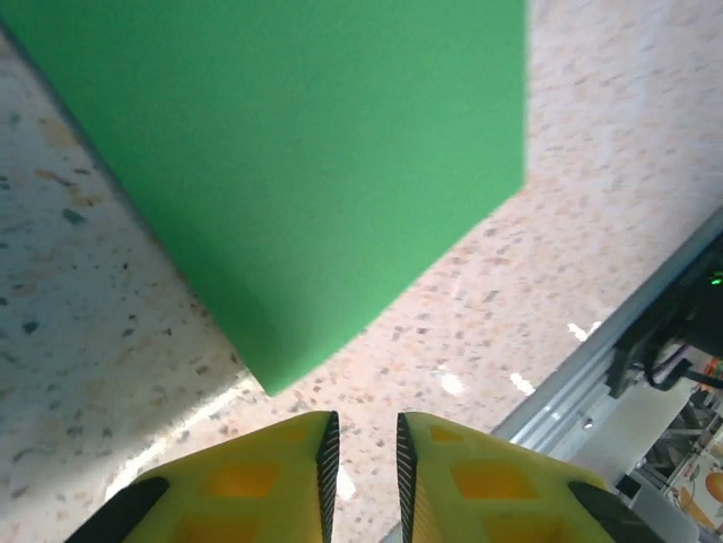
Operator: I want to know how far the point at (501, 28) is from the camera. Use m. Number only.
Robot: 0.10
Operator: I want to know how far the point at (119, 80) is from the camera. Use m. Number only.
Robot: 0.06
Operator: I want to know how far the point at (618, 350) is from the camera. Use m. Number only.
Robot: 0.30
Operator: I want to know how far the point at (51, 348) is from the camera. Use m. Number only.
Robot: 0.07
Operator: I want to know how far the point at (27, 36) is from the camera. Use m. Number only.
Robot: 0.05
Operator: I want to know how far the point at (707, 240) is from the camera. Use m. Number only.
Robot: 0.33
